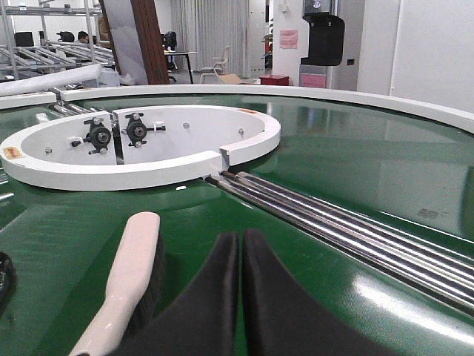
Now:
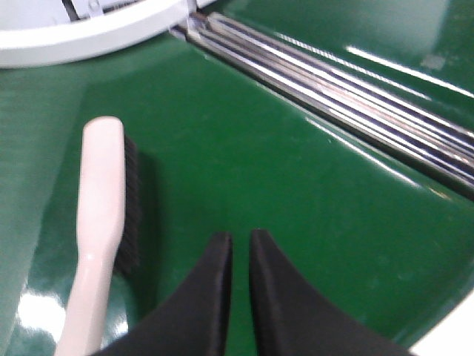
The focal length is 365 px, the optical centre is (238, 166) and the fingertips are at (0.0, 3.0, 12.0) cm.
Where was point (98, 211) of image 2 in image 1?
[129, 268]
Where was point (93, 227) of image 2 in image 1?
[123, 278]
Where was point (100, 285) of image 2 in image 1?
[120, 317]
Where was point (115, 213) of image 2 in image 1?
[143, 271]
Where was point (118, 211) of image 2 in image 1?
[146, 270]
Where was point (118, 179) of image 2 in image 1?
[149, 251]
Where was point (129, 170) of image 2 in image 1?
[157, 254]
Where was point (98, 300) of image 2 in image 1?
[115, 327]
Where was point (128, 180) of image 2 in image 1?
[156, 259]
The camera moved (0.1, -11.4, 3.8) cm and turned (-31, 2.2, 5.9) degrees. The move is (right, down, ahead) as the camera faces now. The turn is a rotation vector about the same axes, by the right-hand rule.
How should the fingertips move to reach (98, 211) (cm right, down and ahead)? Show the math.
Same point in image 1: (129, 268)
Lens distortion: small
Corrected for the turn = (129, 268) rotated by (31, -2.2, -5.9) degrees = (115, 78)
Disparity in y = 78 - 211 = -133 px
Pixels from centre = 78 - 166 = -88 px
Depth = (focal length * move down - pixels from centre * move ahead) / disparity = (365 * (-11.4) - (-88) * 3.8) / (-133) = (-4161 - (-334.4)) / (-133) = -3826.6 / (-133) = 28.8 cm
Right of the camera ~ -10.9 cm
Down from the camera ~ 3.5 cm
From the fingertips = (right, down, depth) - fingertips = (-10.9, 3.5, 28.8) - (0.0, 3.0, 12.0) = (-10.9, 0.5, 16.8) cm
Between the fingers? no
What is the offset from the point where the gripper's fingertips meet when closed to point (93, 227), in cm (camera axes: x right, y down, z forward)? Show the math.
Same point in image 1: (123, 278)
Lens distortion: small
Corrected for the turn = (123, 278) rotated by (31, -2.2, -5.9) degrees = (112, 88)
Disparity in y = 88 - 227 = -139 px
Pixels from centre = 88 - 166 = -78 px
Depth = (focal length * move down - pixels from centre * move ahead) / disparity = (365 * (-11.4) - (-78) * 3.8) / (-139) = (-4161 - (-296.4)) / (-139) = -3864.6 / (-139) = 27.8 cm
Right of the camera ~ -10.9 cm
Down from the camera ~ 4.6 cm
From the fingertips = (right, down, depth) - fingertips = (-10.9, 4.6, 27.8) - (0.0, 3.0, 12.0) = (-10.9, 1.6, 15.8) cm
Between the fingers? no
